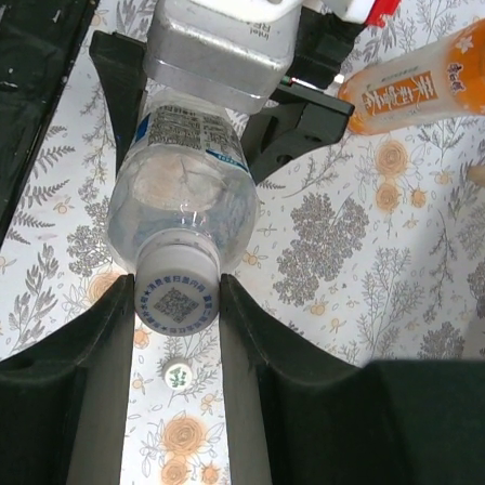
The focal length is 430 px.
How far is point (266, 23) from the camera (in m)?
0.12
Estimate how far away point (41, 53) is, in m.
0.38
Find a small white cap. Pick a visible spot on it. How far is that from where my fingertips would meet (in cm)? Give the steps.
Where the fingertips would meet: at (178, 284), depth ≈ 14.9 cm
Small white cap: at (178, 273), depth ≈ 13.9 cm
Ahead = object depth − fingertip depth = 13.9 − 14.9 = -1.0 cm
Right of the fingertips ≈ 0.0 cm
Down from the fingertips ≈ -0.5 cm
Distance = √(ahead² + right² + down²) = √((-1.0)² + 0.0² + (-0.5)²) = 1.1 cm
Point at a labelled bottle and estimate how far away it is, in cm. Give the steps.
Position in the image: (185, 202)
Edges: (114, 188), (247, 243)
Apparent size = √((247 − 114)² + (243 − 188)²) = 144 px
Actual size ≈ 6.3 cm
Depth = focal length × actual size ÷ apparent size = 430 × 6.3 ÷ 144 = 18.8 cm
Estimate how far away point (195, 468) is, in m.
0.45
